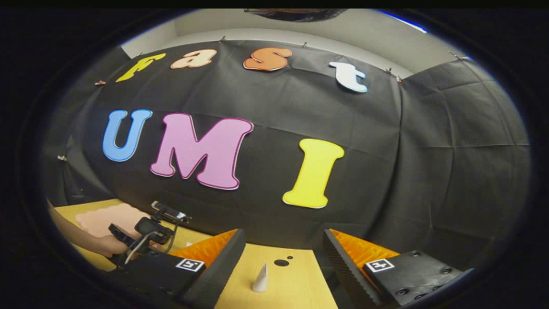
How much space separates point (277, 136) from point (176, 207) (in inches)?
20.45

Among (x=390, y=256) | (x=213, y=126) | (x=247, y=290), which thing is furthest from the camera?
(x=213, y=126)

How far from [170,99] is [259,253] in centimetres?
82.7

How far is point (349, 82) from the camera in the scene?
0.556m

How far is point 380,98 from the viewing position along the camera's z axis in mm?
558

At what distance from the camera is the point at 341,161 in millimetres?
544

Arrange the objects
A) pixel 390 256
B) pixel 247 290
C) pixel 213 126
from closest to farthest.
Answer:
pixel 390 256, pixel 247 290, pixel 213 126

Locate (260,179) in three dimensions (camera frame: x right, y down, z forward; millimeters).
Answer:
(-48, 95, 526)

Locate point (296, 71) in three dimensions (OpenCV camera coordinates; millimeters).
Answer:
(83, -407, 553)

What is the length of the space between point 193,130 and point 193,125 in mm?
21

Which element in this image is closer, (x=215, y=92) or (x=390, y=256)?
(x=390, y=256)

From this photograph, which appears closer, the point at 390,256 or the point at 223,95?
the point at 390,256

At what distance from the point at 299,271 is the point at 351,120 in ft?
2.269

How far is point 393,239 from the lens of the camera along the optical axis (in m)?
0.438

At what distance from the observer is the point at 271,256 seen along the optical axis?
487mm

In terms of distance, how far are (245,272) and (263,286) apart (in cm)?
11.5

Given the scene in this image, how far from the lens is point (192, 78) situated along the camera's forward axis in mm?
525

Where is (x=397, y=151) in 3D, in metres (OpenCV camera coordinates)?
(0.574, -0.051, 0.557)

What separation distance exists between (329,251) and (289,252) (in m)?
0.561

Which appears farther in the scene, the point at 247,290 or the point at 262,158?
the point at 262,158

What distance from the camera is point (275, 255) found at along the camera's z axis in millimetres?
497

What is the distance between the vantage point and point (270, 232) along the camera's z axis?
53.8 cm

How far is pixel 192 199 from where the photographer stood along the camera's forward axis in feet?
1.688
